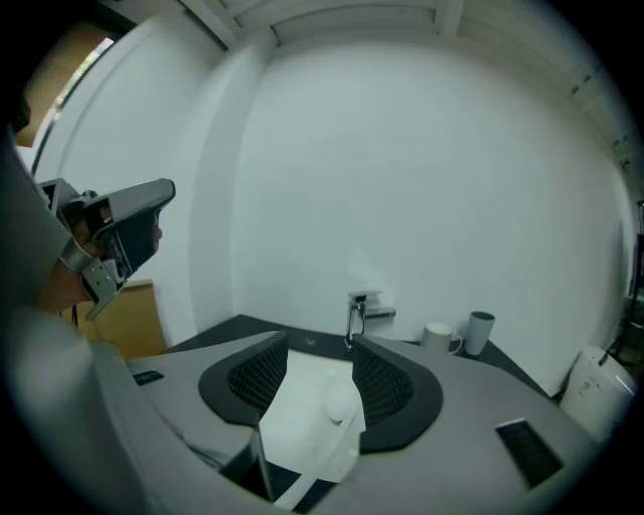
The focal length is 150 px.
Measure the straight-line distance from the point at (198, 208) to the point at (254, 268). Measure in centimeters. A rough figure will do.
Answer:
34 cm
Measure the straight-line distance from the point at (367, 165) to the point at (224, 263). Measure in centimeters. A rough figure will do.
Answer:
73 cm
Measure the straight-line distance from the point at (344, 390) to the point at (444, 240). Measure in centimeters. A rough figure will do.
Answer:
59 cm
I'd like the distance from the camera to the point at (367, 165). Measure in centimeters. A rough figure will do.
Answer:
52 cm
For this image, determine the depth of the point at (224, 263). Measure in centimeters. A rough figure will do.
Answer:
62 cm
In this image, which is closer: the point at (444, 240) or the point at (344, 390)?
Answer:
the point at (344, 390)
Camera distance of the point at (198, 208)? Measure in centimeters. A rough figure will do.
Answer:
49 cm
